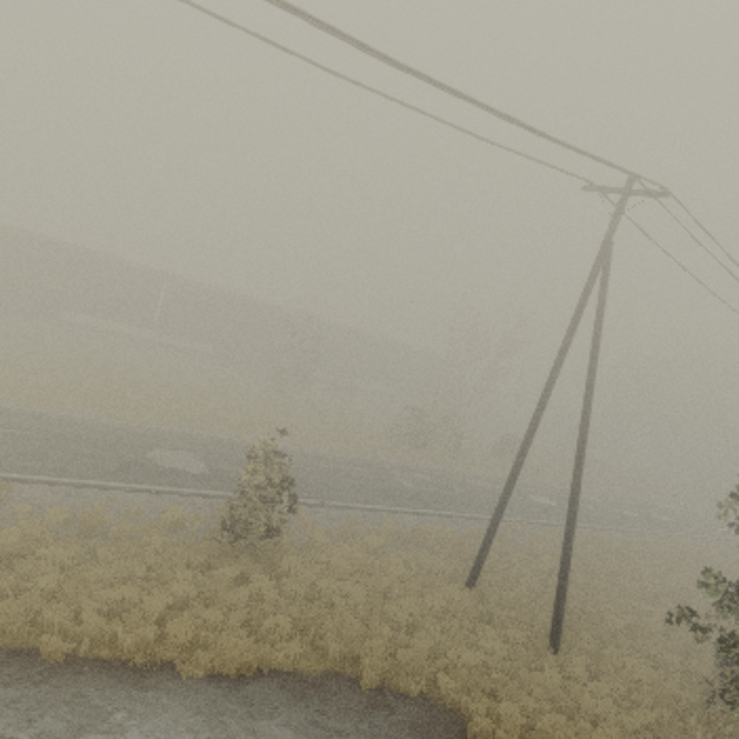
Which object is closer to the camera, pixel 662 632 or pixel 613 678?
pixel 613 678

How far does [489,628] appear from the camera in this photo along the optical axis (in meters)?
16.3

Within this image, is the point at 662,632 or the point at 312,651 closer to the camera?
the point at 312,651

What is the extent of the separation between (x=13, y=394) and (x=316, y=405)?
21.7 m

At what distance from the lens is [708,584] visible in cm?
1153

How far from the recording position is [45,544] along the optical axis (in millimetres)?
13855

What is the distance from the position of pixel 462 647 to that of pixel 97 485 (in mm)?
10996

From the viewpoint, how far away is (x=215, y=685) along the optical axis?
11.8m

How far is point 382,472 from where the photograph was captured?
30397 mm

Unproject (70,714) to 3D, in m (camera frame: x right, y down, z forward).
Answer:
(-4.50, 5.31, 10.16)

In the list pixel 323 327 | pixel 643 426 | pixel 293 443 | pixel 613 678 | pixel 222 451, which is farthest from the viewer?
pixel 643 426

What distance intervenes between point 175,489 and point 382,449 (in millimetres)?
17727

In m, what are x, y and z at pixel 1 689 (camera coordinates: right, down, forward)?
(-5.57, 4.95, 10.33)

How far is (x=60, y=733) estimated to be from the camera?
972 centimetres

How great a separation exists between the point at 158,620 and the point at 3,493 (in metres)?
6.31

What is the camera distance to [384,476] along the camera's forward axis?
29.6 meters

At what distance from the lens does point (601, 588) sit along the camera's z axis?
72.5ft

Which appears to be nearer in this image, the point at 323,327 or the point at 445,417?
the point at 445,417

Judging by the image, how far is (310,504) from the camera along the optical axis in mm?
23068

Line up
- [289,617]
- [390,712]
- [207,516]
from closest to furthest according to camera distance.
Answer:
[390,712] → [289,617] → [207,516]

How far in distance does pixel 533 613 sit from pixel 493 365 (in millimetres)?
23940
